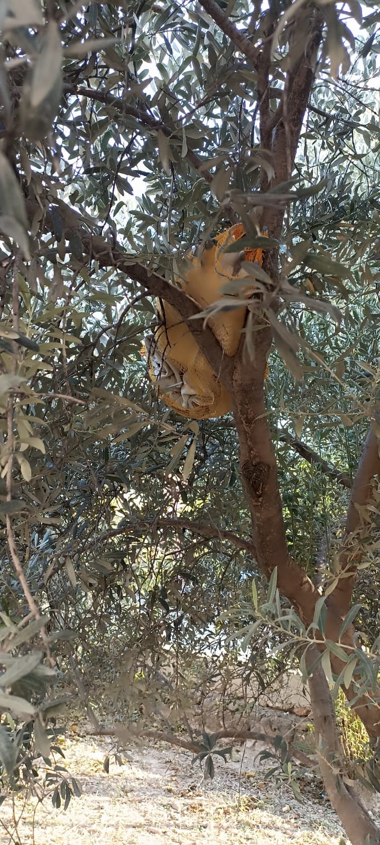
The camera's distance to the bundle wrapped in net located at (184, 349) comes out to 1.72m.
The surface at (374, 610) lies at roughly 2.47m from the camera.
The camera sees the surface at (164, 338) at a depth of 1.74m.
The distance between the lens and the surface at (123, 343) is 1.75m.
